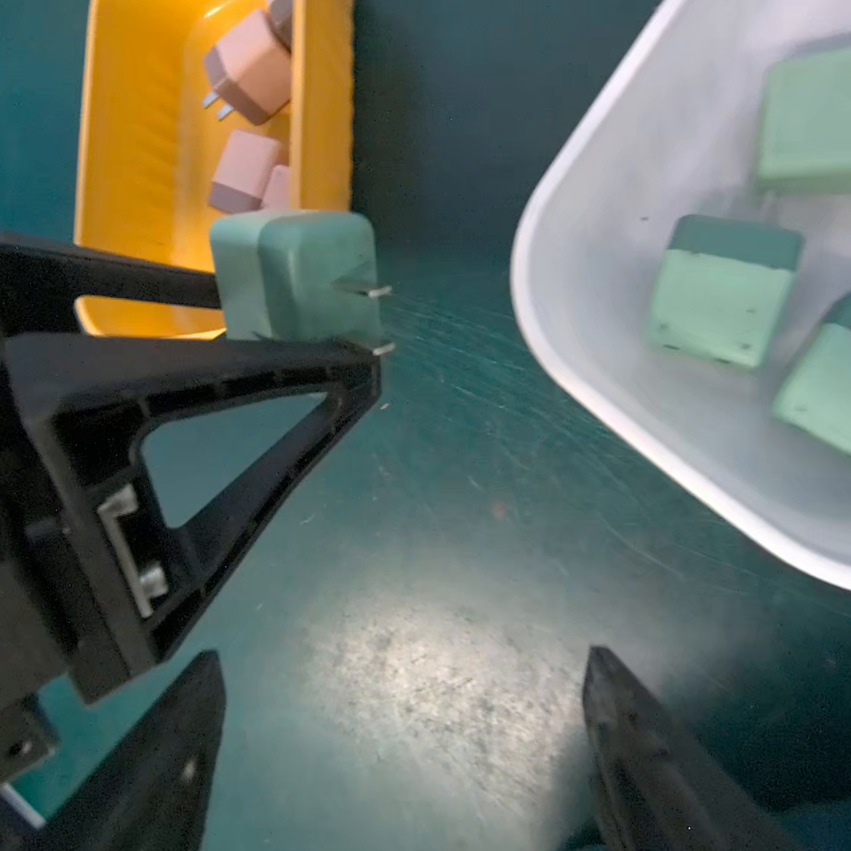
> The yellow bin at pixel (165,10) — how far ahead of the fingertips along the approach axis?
About 34.7cm
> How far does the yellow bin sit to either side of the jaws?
15.7cm left
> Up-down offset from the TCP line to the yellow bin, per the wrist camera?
15.1cm up
